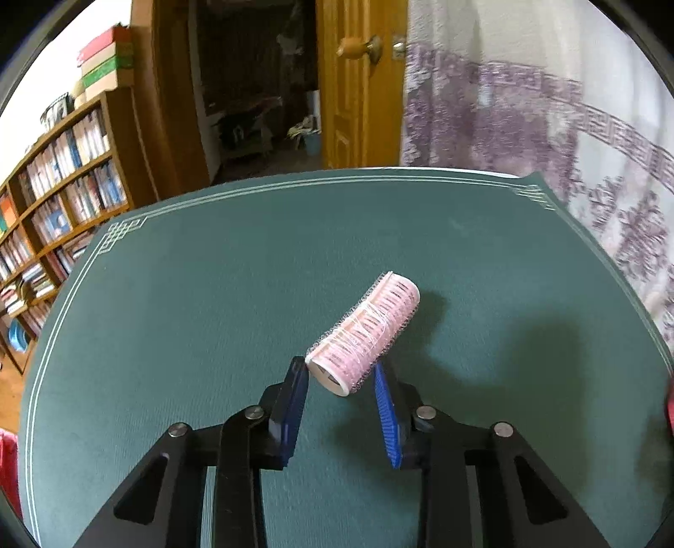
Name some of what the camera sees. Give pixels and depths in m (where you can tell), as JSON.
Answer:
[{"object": "pink hair roller", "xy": [367, 329], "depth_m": 0.127}, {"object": "open doorway", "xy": [253, 84], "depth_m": 2.196}, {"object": "green table mat", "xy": [190, 295], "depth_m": 0.183}, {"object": "patterned curtain", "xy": [548, 127]}]

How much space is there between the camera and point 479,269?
204mm

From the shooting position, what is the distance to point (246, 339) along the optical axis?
0.526 feet

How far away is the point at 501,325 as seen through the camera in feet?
0.54

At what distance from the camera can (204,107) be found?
1922mm

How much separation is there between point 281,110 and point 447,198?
3.27 m

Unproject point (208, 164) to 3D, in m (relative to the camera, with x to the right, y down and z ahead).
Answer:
(-1.280, -1.275, 2.026)

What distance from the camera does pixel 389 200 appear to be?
27.6cm

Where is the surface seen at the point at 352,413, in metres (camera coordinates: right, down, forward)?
(0.006, 0.063, 0.131)

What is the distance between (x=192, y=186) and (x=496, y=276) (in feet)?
5.57

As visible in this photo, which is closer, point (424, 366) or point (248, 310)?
point (424, 366)

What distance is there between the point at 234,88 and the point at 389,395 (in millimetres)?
3425

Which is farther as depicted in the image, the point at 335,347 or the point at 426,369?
the point at 426,369

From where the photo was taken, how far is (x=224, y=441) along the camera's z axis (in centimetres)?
6.2

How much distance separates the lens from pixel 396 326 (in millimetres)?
137

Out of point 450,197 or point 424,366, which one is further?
point 450,197

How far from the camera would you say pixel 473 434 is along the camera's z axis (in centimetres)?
6.4

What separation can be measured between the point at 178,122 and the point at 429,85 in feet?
4.63
